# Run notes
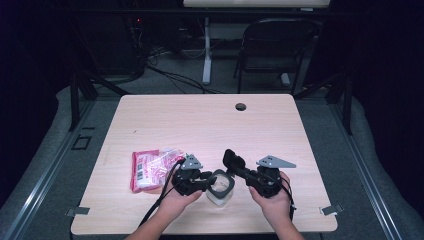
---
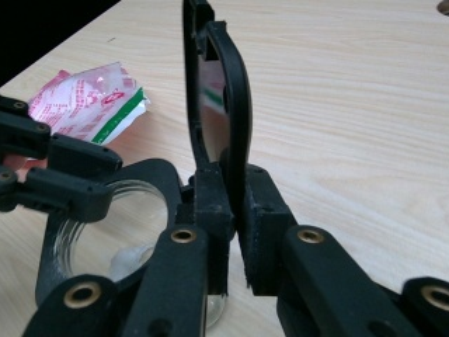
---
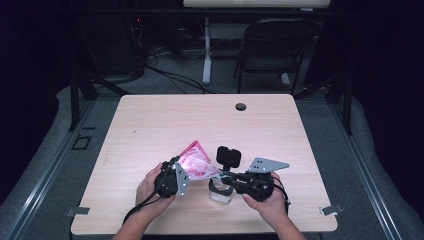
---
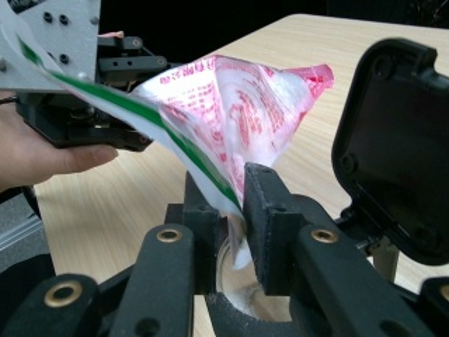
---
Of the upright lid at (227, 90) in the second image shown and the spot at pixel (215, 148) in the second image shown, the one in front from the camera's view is the upright lid at (227, 90) in the second image shown.
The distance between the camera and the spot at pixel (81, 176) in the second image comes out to 6.6 in.
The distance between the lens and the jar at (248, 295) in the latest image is 8.5 in.
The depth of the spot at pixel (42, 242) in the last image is 46.4 in.
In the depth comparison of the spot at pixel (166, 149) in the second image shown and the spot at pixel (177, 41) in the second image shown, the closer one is the spot at pixel (166, 149) in the second image shown.
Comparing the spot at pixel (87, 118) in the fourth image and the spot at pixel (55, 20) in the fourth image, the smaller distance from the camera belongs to the spot at pixel (55, 20) in the fourth image.
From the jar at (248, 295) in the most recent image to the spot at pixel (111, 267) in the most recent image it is 4.9 in.
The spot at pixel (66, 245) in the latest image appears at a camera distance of 11.4 in.
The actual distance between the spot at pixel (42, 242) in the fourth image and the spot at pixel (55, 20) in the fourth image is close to 50.4 in.
